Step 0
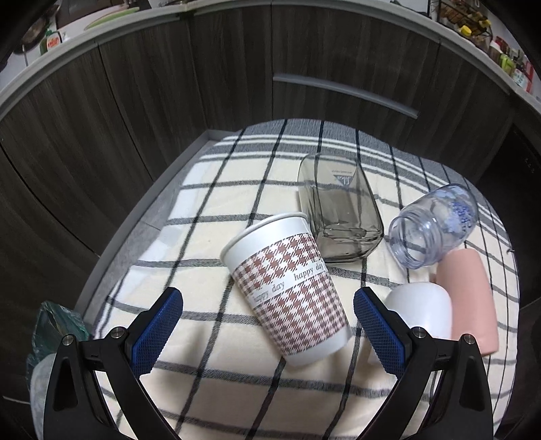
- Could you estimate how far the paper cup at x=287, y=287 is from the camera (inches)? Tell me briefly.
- Around 4.7 inches.
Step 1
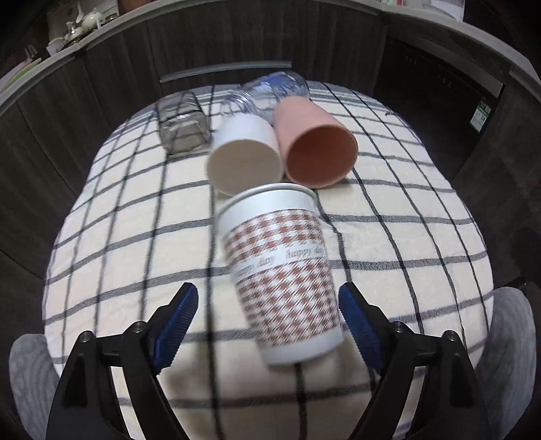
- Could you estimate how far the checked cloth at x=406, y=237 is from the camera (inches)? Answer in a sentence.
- It's roughly 7.0 inches from the lens.
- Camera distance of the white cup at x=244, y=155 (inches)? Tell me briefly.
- Approximately 6.3 inches.
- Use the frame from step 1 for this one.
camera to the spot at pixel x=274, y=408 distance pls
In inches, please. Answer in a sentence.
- The depth is 4.2 inches.
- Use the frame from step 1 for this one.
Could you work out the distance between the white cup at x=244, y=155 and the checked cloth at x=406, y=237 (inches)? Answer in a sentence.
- It's about 6.9 inches.
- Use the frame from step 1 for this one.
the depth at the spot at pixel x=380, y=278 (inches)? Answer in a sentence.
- It's roughly 6.2 inches from the lens.
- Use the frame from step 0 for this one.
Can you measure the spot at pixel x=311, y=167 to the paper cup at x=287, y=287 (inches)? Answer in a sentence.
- The distance is about 4.7 inches.
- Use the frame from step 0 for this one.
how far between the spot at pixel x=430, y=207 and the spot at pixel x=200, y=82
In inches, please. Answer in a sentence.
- That's roughly 41.2 inches.
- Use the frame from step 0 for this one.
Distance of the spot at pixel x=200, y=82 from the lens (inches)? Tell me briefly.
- 30.7 inches.
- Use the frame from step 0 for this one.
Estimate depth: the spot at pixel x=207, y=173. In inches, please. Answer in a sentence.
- The camera is 10.2 inches from the spot at pixel x=207, y=173.
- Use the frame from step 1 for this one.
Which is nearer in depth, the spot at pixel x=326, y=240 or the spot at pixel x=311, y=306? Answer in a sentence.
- Pretty sure it's the spot at pixel x=311, y=306.
